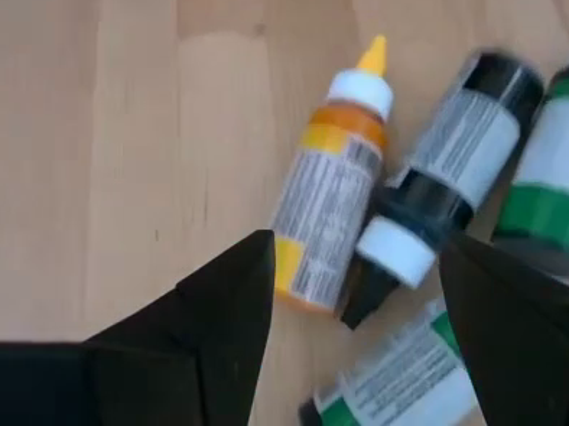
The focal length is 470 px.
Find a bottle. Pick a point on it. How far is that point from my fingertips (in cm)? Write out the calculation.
Where the fingertips would meet: at (356, 252), depth ≈ 11.0 cm
Bottle: at (316, 221), depth ≈ 17.1 cm
Forward = object depth - fingertip depth = 17.1 - 11.0 = 6.1 cm
Right of the fingertips ≈ -0.9 cm
Down from the fingertips ≈ 0.0 cm
Straight-line distance = sqrt(forward^2 + right^2 + down^2) = sqrt(6.1^2 + (-0.9)^2 + 0.0^2) = 6.2 cm
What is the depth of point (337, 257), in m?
0.170
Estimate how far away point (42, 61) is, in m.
0.261
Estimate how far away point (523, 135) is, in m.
0.184
